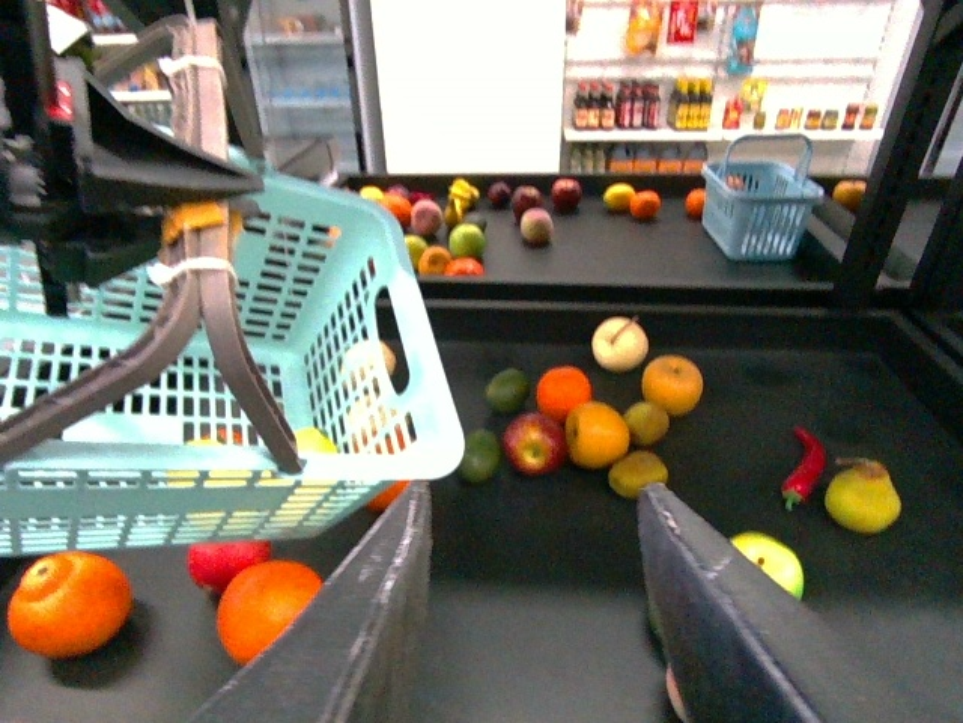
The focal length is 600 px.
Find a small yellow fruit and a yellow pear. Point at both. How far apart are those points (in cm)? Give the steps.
Small yellow fruit: pixel (313, 440), depth ≈ 52.2 cm
Yellow pear: pixel (861, 499), depth ≈ 65.8 cm
Offset across the image ≈ 57.3 cm
Depth offset = 65.8 − 52.2 = 13.6 cm
Straight-line distance = √(offset across the image² + depth offset²) = √(57.3² + 13.6²) = 58.9 cm
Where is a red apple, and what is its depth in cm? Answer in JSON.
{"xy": [530, 443], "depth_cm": 73.4}
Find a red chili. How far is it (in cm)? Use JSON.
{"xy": [805, 466], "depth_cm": 74.7}
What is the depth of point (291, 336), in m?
0.601
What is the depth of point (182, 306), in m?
0.239
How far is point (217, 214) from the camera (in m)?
0.264
